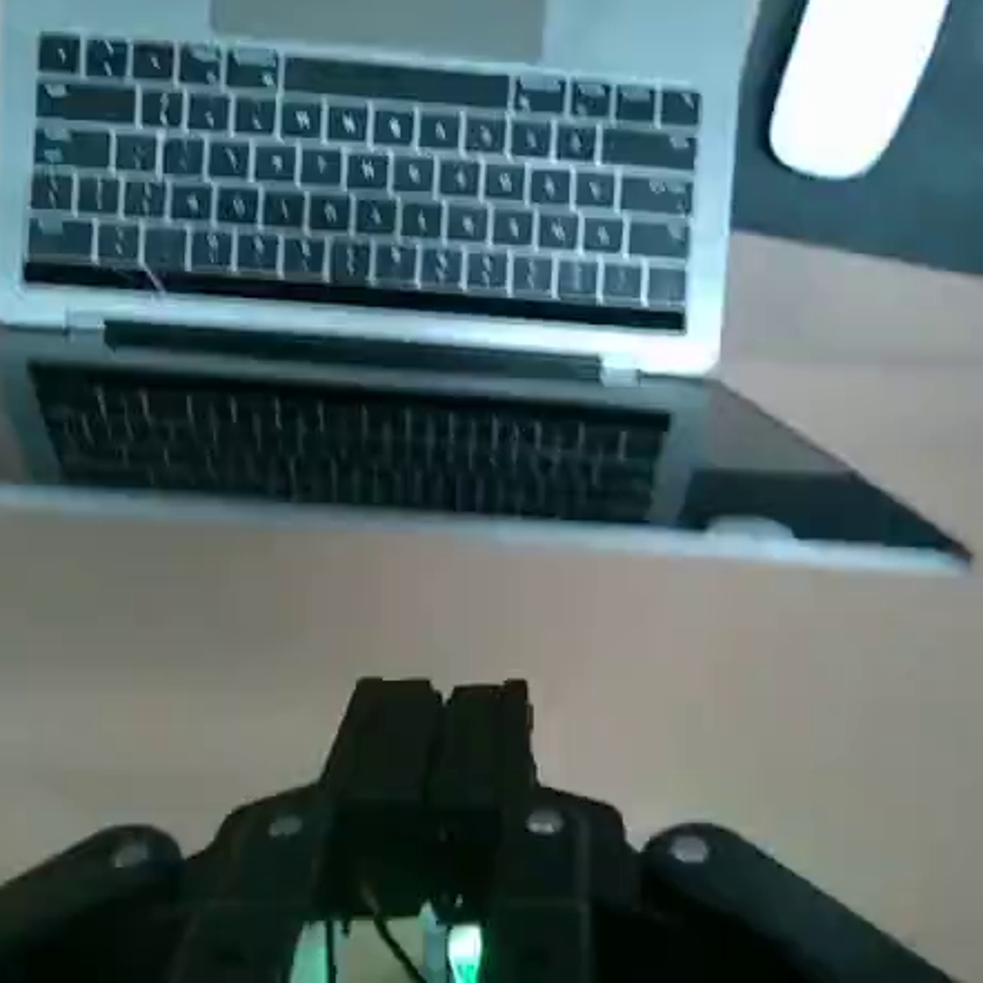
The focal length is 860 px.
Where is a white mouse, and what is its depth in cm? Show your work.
Location: (877, 5)
Edge pixels: (800, 22), (925, 63)
Apparent span = √((925 − 800)² + (63 − 22)²) = 132 px
Actual span ≈ 6.2 cm
Distance from the camera = focal length × actual span / apparent span = 860 × 6.2 / 132 = 40.4 cm
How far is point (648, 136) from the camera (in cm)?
36.6
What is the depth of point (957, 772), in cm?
56.5
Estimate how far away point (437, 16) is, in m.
0.361
